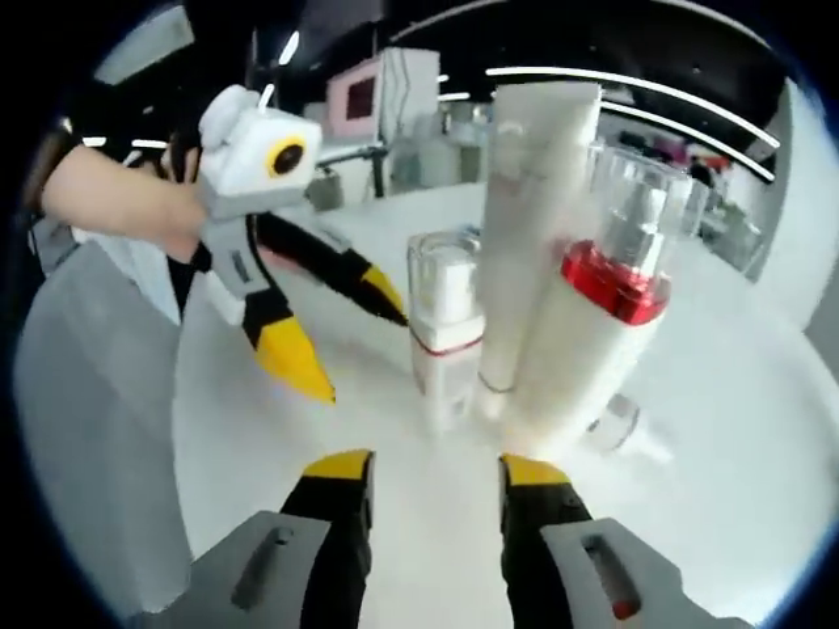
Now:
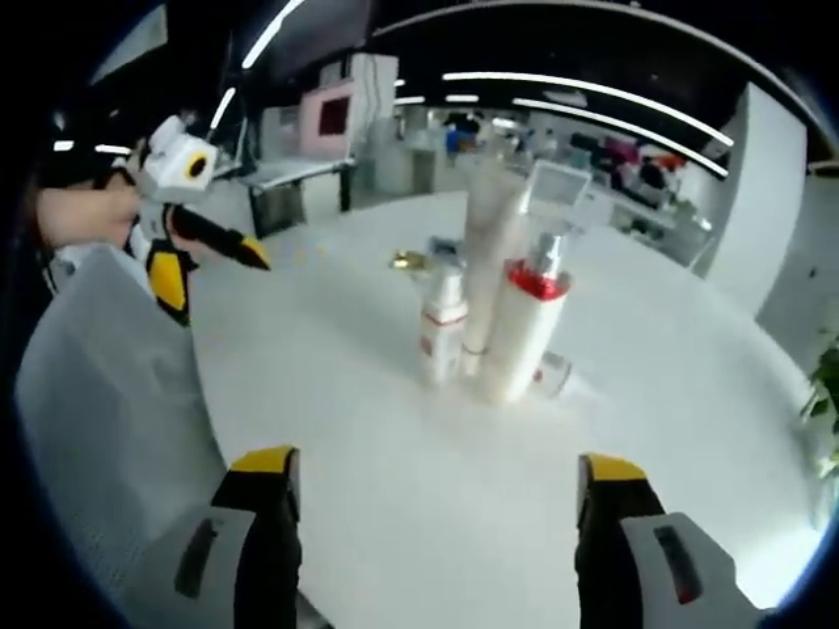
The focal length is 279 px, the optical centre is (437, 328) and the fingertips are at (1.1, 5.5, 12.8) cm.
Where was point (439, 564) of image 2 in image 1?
out of view
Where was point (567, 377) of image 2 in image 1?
[633, 428]
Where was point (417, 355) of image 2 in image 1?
[412, 392]
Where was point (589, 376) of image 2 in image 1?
[660, 428]
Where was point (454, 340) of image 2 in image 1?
[460, 373]
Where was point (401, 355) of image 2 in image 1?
[392, 391]
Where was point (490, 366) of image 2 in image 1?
[517, 411]
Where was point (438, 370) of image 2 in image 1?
[436, 414]
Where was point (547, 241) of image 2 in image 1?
[641, 202]
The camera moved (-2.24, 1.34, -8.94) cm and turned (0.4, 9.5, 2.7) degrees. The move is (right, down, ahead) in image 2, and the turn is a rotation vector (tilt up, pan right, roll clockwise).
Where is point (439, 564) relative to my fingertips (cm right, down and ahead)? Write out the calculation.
Same point in image 1: out of view, so can't triangulate
Depth by eye ≈ 13.7 cm
Right of the camera ≈ 0.2 cm
Down from the camera ≈ 15.8 cm
From the fingertips = (right, down, depth) - fingertips = (0.2, 15.8, 13.7) - (1.1, 5.5, 12.8) = (-0.9, 10.3, 0.9) cm
Between the fingers? no
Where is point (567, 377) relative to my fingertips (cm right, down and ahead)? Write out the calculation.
Same point in image 1: (633, 428)
Lens distortion: too large to triangulate
Depth by eye ≈ 24.3 cm
Right of the camera ≈ 12.5 cm
Down from the camera ≈ 4.7 cm
From the fingertips = (right, down, depth) - fingertips = (12.5, 4.7, 24.3) - (1.1, 5.5, 12.8) = (11.4, -0.8, 11.5) cm
Between the fingers? no
